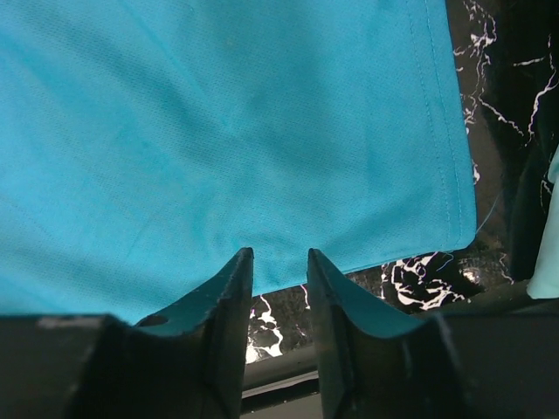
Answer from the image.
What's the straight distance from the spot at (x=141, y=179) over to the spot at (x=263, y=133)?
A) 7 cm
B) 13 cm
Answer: A
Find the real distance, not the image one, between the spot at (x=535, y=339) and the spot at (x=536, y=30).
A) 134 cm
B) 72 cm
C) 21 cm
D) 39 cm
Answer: C
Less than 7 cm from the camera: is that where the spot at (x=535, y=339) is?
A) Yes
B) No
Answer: A
